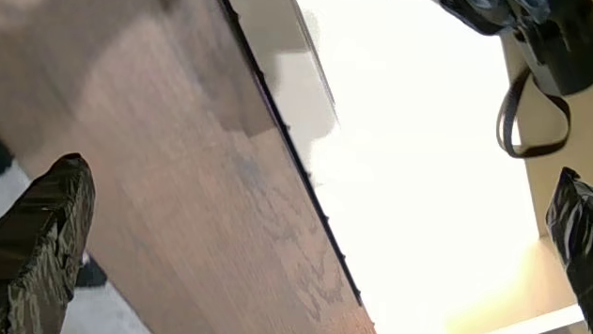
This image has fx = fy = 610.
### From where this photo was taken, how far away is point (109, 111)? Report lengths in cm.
The camera is 66.0cm from point (109, 111).

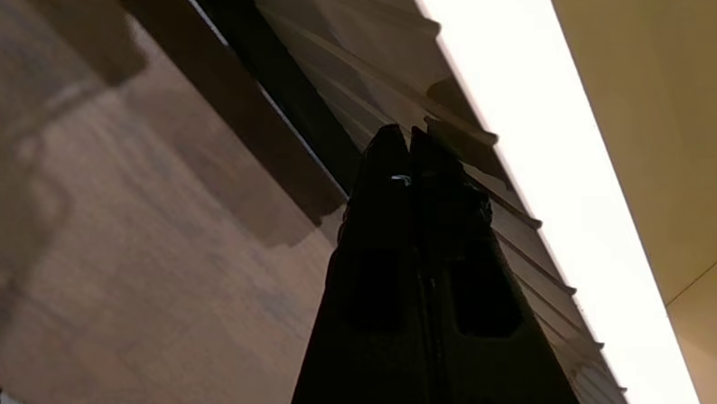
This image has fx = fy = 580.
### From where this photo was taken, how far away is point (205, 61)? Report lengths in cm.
The camera is 48.7cm from point (205, 61).

